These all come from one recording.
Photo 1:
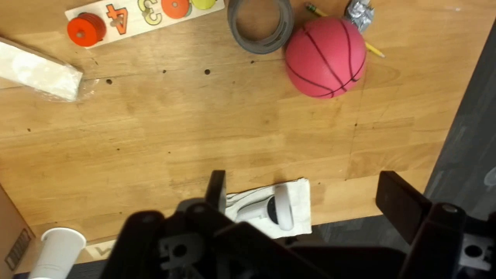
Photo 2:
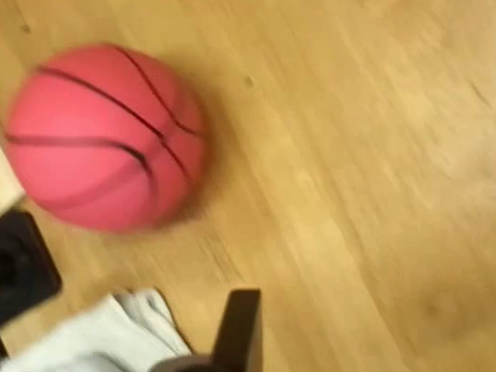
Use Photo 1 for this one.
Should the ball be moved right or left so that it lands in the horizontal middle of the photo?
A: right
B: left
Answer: B
